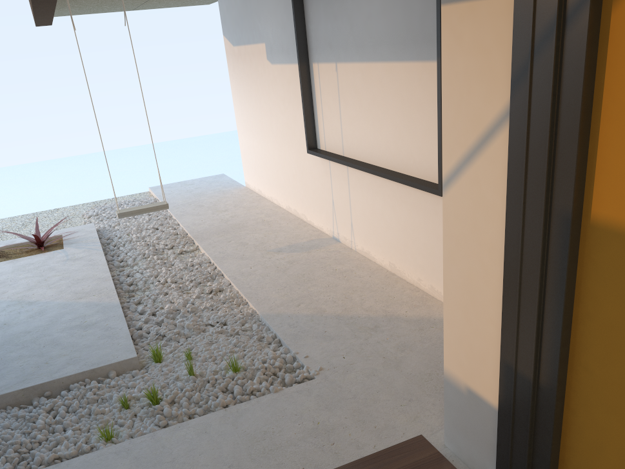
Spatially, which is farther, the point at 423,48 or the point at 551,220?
the point at 423,48

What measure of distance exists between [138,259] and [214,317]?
1692 mm

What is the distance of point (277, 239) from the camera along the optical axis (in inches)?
208

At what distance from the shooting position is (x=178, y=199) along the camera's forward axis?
23.4ft

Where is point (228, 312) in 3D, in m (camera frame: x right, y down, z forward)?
(-0.58, 0.54, 3.90)

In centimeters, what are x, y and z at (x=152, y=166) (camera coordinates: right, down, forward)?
(-372, -156, 1347)

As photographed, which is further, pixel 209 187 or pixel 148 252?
pixel 209 187

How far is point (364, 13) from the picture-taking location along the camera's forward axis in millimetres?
3842

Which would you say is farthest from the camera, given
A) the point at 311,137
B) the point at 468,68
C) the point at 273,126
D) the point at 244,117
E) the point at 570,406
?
the point at 244,117

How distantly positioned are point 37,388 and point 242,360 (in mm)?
1133

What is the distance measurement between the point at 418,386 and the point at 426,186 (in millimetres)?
1223

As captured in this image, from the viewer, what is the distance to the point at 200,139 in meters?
17.0

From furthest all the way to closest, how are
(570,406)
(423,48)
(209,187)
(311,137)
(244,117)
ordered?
(209,187) > (244,117) > (311,137) > (423,48) > (570,406)

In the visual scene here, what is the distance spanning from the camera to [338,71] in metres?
4.35

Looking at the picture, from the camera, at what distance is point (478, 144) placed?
181 centimetres

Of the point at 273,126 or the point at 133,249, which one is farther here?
the point at 273,126

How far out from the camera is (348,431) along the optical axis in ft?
8.28

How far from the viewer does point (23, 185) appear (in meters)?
12.9

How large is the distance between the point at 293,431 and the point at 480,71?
1.72 m

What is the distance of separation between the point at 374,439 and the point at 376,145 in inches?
86.6

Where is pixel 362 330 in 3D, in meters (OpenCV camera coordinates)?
(0.30, 0.59, 3.43)

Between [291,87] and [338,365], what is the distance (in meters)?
3.03

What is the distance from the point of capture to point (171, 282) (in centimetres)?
460
